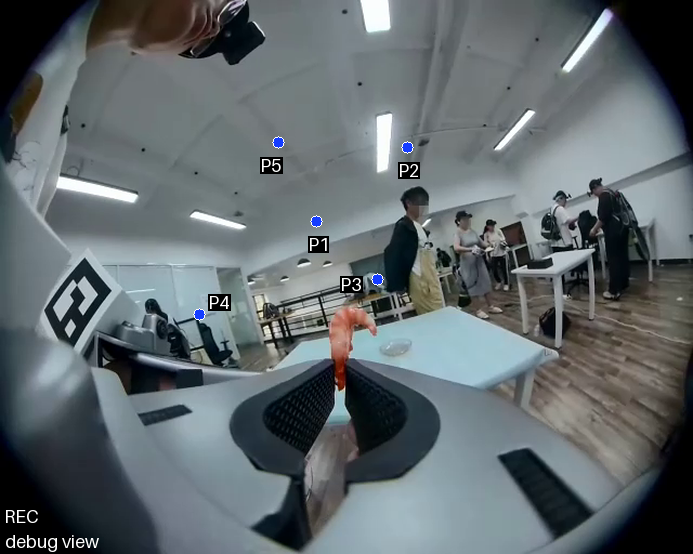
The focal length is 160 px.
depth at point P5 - 2.16 m
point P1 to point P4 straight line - 3.23 m
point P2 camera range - 2.77 m
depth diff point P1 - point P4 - 1.17 m
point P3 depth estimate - 2.86 m
